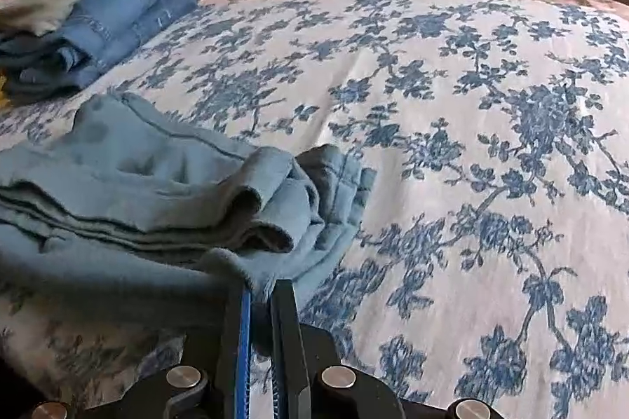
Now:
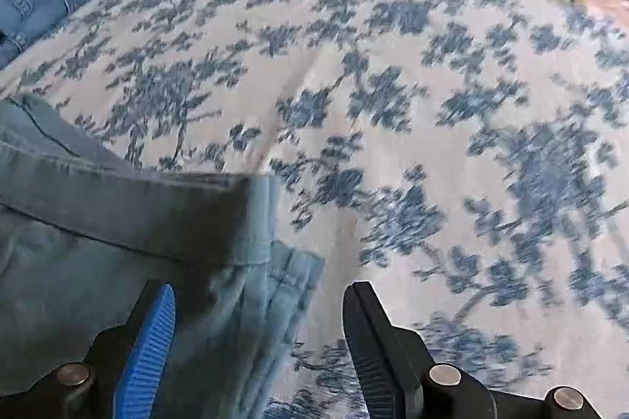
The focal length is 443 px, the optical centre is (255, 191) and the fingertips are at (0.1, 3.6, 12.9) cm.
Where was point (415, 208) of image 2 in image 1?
[441, 143]
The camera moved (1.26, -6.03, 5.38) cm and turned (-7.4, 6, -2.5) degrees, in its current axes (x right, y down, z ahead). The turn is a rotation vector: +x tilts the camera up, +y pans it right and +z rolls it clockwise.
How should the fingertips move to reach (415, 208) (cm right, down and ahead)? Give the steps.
Match in image 1: (441, 143)
Lens distortion: large, but it mostly cancels out here
Without the rotation = (441, 143) rotated by (7.4, -6, 2.5) degrees = (395, 94)
Shift in y = 94 - 208 = -114 px
Pixels from centre = 94 - 191 = -97 px
Depth = (focal length × move down - pixels from centre × move ahead) / shift = (443 × (-6.03) - (-97) × 5.38) / (-114) = (-2671.29 - (-521.86)) / (-114) = -2149.43 / (-114) = 18.9 cm
Right of the camera ≈ 7.2 cm
Down from the camera ≈ 0.7 cm
Offset = (right, down, depth) - fingertips = (7.2, 0.7, 18.9) - (0.1, 3.6, 12.9) = (7.1, -2.9, 6.0) cm
Is that point where the fingertips would close? no
